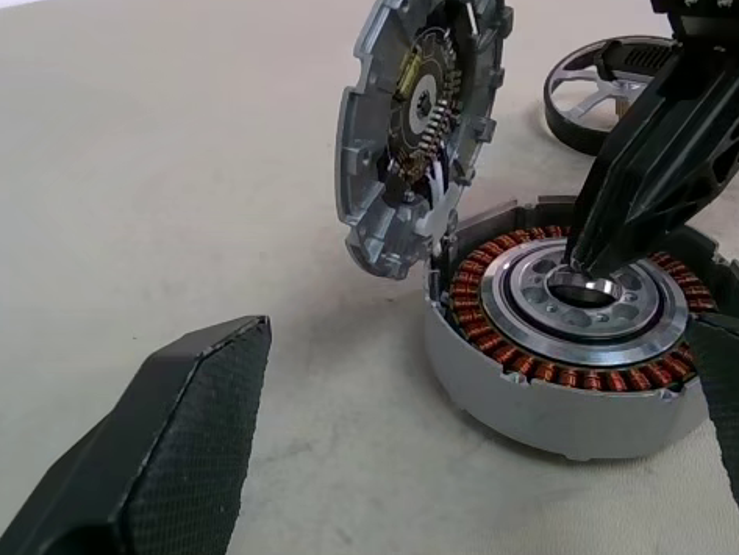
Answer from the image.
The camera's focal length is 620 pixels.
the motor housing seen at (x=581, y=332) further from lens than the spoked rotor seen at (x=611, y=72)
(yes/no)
No.
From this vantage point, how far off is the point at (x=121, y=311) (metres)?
0.182 metres.
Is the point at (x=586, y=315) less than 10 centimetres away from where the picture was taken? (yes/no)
No.
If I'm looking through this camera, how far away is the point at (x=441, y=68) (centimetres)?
13.2 centimetres.
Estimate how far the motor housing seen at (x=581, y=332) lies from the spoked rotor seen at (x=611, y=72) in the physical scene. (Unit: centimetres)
14.8 centimetres.
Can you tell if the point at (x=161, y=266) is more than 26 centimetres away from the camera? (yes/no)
No.
